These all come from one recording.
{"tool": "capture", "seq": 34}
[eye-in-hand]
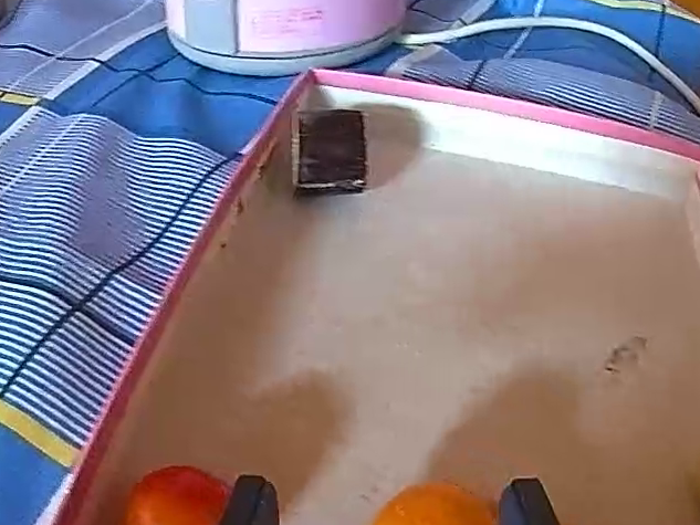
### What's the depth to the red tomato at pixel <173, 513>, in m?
0.147 m

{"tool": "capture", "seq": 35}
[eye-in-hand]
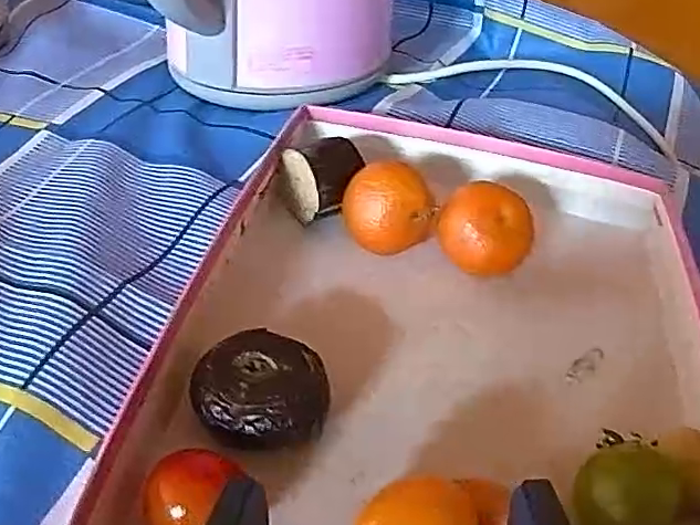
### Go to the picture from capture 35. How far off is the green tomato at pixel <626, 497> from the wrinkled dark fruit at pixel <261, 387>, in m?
0.113 m

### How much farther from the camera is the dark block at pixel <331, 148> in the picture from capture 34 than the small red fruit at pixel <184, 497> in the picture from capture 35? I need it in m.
0.078 m

